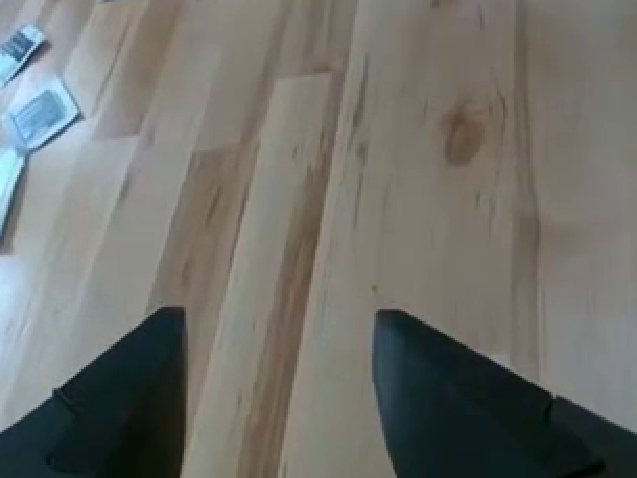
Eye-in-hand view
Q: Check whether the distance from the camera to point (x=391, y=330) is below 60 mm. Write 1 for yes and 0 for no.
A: 0
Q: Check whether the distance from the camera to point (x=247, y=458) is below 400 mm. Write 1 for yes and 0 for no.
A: 1
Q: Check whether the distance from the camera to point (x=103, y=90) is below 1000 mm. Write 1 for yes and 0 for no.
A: 1
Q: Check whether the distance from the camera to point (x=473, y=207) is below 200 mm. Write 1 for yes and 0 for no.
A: 0
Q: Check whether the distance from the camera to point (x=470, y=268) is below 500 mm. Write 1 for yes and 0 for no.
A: 1
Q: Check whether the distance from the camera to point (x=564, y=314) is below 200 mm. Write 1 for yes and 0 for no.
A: 0
